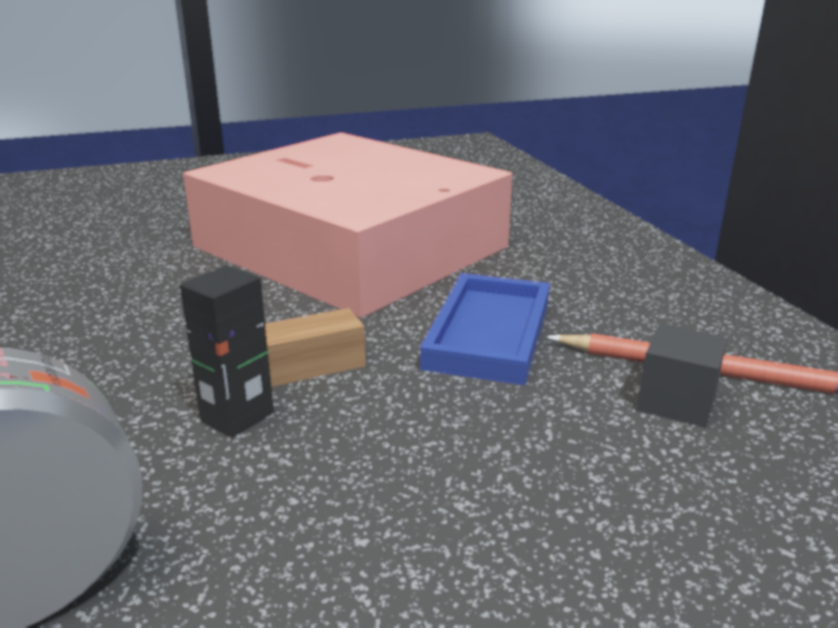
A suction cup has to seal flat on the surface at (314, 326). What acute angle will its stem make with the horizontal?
90°.

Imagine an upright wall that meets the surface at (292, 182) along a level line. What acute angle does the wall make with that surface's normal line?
0°.

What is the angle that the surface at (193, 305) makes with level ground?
90°.

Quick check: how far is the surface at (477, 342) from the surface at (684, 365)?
10.5cm.

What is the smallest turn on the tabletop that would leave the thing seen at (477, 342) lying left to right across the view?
75°.

